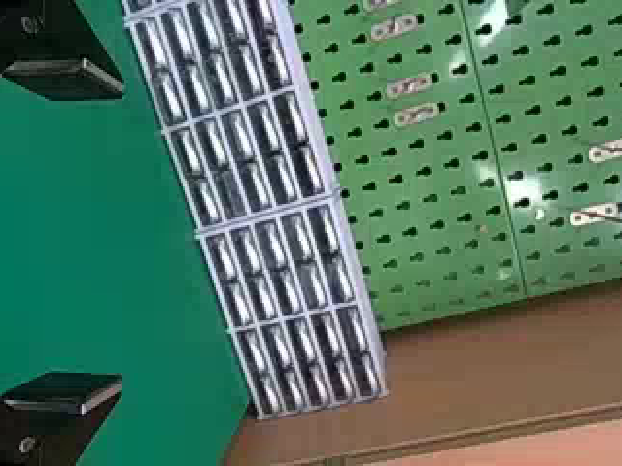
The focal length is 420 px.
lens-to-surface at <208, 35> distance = 23.8 inches
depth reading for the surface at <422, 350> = 29.9 inches
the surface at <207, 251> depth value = 26.1 inches
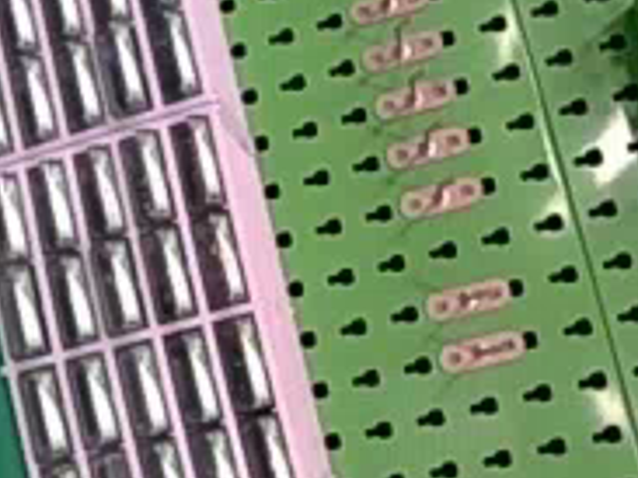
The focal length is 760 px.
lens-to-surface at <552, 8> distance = 29.3 inches
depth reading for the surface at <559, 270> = 27.7 inches
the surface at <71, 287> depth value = 23.5 inches
